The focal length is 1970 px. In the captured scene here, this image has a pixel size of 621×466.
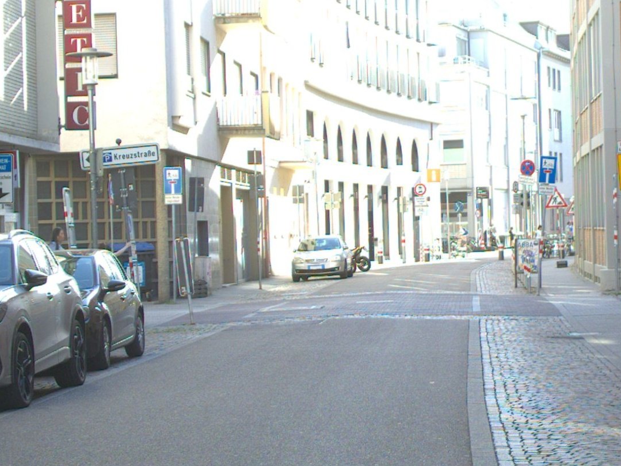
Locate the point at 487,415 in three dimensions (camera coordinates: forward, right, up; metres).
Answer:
(15.95, 1.43, -1.47)

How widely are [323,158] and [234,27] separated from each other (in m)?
16.7

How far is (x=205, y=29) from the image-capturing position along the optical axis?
49.8 meters

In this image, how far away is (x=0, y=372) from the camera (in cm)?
1754

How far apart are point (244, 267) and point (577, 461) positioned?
4672 centimetres

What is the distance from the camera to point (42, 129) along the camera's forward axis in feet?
112

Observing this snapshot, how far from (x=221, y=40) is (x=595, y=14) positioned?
1074 cm

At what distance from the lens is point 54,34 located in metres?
35.2

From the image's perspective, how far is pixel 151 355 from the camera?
25841mm

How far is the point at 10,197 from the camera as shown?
2990 centimetres

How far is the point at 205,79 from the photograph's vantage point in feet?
160

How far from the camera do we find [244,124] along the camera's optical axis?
55452mm

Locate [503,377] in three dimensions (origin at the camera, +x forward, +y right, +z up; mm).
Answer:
(19977, 1961, -1448)

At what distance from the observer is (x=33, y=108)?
109 feet

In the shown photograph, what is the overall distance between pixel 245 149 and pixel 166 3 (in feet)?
36.7

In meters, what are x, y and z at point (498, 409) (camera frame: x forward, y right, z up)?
(16.50, 1.58, -1.47)

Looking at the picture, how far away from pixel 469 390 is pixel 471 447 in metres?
4.58

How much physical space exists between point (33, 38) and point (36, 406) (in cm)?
1627
